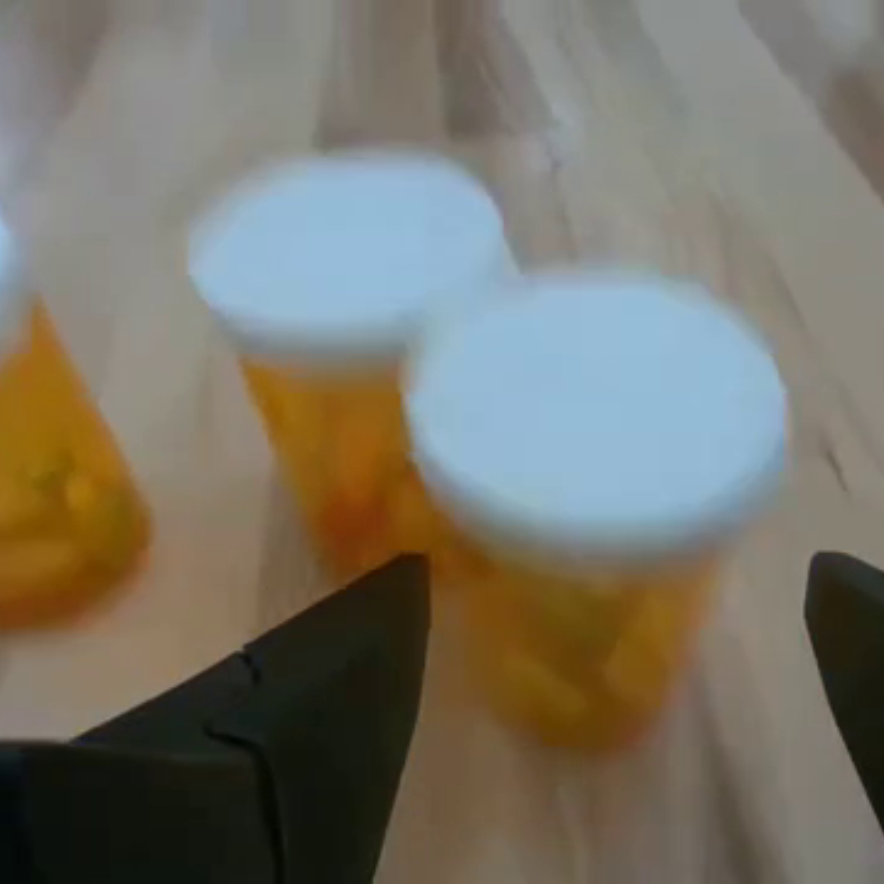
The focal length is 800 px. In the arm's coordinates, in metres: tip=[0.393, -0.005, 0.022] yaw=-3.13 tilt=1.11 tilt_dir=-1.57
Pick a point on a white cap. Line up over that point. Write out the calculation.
White cap: at (600, 401)
Going straight down, the gripper lands at: (622, 583)
Error right in the picture ≈ -0.006 m
Error up in the picture ≈ 0.007 m
Picture right, in the arm's axes = (cos(yaw), sin(yaw)) = (cos(-3.13), sin(-3.13)) = (-1.000, -0.012)
Picture up, in the arm's axes = (-sin(yaw), cos(yaw)) = (0.012, -1.000)
Move = error right × picture right + error up × picture up = -0.006 × (-1.000, -0.012) + 0.007 × (0.012, -1.000) = (0.006, -0.007) m
New position = tip + move = (0.393, -0.005) + (0.006, -0.007) = (0.399, -0.012) m
Length of the move = √(0.006² + (-0.007)²) = 0.009 m
Lined up before moving (within 0.02 m)? 0.009 < 0.02, so yes
